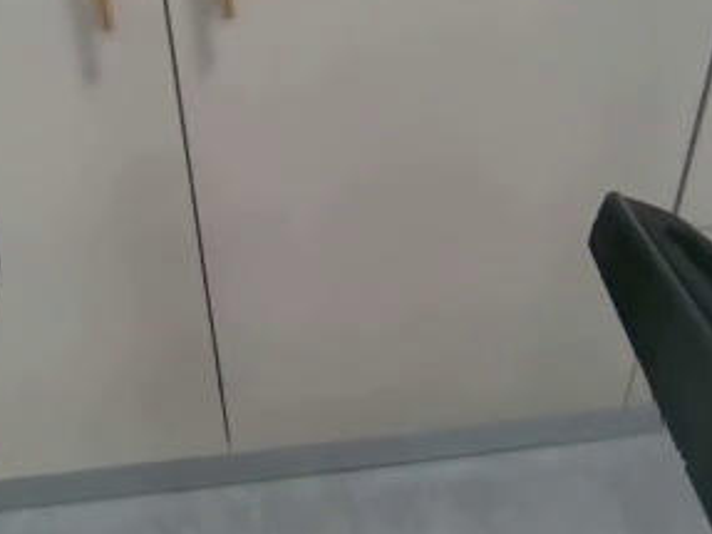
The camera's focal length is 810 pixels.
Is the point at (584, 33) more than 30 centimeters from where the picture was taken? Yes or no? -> Yes
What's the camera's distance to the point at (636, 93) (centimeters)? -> 62.3 centimeters
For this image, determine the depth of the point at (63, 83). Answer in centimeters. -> 52.4 centimeters
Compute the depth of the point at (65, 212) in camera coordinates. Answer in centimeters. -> 58.2 centimeters
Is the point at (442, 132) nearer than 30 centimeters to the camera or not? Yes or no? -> No
